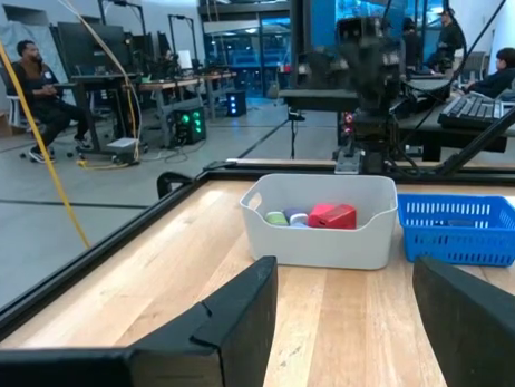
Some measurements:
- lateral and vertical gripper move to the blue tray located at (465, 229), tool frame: 16.9 cm to the right, then 11.5 cm down
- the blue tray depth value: 42.0 cm
